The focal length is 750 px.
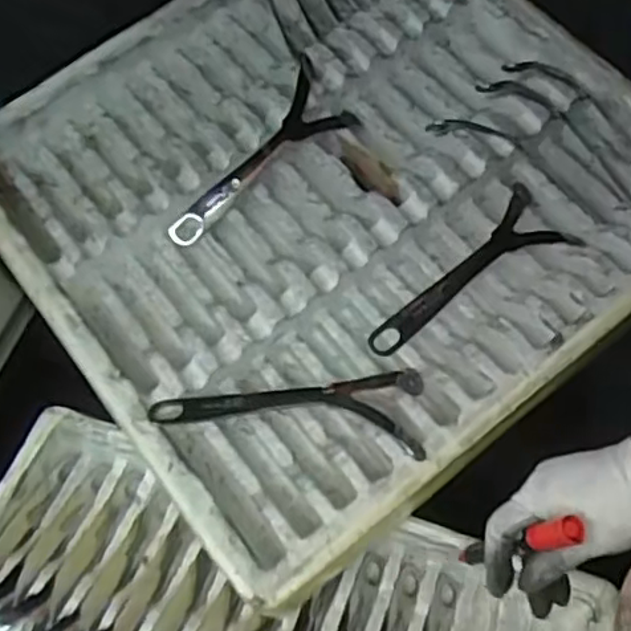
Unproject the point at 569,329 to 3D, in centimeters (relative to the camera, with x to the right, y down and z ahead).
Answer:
(20.4, 1.1, 59.1)

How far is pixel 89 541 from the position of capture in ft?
2.156

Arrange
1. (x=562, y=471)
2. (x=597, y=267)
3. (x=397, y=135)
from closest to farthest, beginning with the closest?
(x=562, y=471), (x=597, y=267), (x=397, y=135)

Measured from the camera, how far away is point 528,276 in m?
0.658

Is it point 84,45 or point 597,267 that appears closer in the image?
point 597,267

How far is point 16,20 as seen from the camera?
76.9 cm

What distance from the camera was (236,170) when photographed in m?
0.709

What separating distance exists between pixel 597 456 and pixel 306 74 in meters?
0.461

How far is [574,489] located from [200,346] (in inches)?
12.66

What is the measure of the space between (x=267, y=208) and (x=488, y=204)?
0.210 metres

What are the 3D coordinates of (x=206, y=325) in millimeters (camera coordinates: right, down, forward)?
(-103, 10, 715)

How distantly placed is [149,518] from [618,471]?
1.446ft

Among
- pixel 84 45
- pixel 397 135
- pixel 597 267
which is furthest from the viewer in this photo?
pixel 84 45

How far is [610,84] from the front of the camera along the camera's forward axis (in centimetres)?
67.1

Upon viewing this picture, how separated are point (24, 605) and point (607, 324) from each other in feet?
1.722

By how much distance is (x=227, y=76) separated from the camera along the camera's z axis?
2.636 feet

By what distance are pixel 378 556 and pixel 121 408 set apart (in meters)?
0.267

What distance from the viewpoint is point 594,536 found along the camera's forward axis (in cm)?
44.4

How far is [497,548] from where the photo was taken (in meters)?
0.471

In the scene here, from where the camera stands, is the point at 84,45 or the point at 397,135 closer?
the point at 397,135

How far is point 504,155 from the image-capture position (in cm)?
66.8

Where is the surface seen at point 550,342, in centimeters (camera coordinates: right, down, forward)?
(19.1, 2.2, 59.7)

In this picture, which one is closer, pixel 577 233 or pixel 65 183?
pixel 577 233
